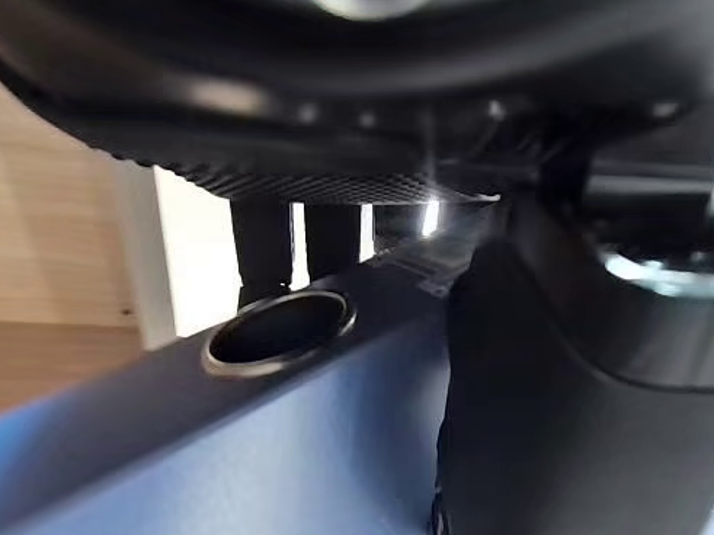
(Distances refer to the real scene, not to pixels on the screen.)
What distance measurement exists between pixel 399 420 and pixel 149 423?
0.043 metres

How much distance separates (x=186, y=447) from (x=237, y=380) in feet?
0.042

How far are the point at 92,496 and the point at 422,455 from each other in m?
0.055

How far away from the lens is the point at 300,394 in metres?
0.072

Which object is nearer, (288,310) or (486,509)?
(486,509)

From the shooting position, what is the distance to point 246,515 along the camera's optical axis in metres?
0.072

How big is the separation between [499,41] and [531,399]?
0.043 metres

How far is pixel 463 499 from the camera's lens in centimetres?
6.7

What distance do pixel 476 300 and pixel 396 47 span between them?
0.035 metres

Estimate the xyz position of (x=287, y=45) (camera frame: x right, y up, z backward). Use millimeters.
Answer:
(-8, 26, -51)

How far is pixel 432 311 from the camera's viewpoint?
2.98 inches

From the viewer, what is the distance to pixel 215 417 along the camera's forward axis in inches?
2.75

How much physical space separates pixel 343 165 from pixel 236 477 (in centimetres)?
5.4

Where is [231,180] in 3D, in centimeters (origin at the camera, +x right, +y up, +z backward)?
(-2.2, 1.5, -7.7)

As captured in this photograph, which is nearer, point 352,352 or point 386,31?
point 386,31

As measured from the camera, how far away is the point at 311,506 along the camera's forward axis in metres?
0.075

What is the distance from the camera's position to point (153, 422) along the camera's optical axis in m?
0.073

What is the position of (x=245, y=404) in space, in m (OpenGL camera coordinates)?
(-0.018, -0.023, -0.070)

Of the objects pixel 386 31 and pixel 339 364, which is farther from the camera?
pixel 339 364

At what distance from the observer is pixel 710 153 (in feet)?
0.151

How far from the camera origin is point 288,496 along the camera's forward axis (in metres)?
0.073
